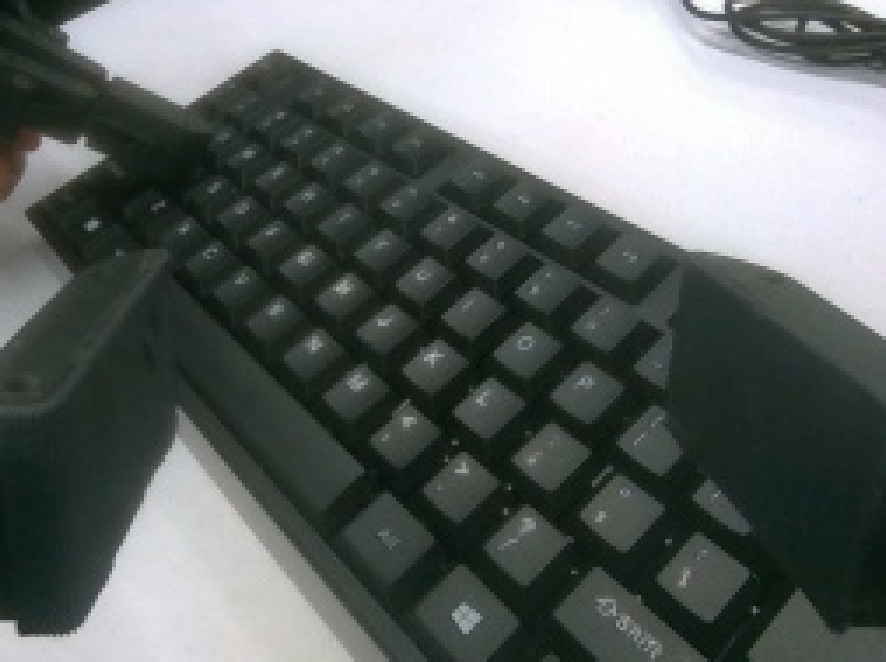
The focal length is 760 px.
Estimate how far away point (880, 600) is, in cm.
6.9
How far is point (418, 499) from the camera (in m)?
0.174
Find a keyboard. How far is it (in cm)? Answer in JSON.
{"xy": [428, 341], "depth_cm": 20.5}
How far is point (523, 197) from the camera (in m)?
0.230
